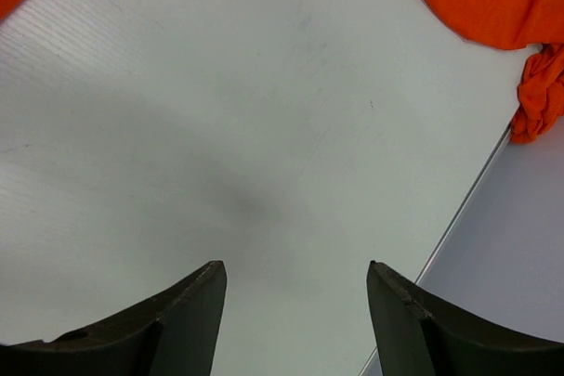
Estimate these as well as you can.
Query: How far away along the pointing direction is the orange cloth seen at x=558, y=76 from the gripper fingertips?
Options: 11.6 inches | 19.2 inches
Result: 11.6 inches
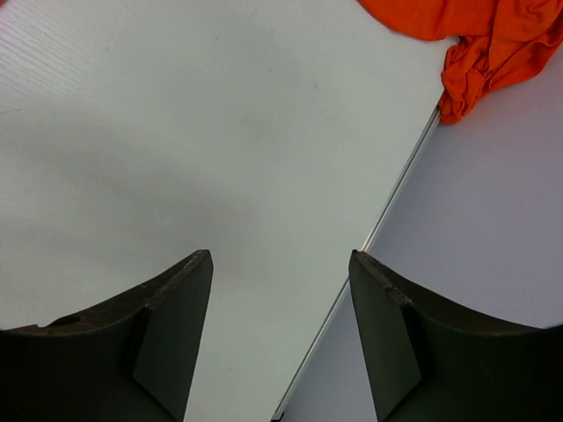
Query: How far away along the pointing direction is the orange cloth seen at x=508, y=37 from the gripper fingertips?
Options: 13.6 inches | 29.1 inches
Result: 13.6 inches
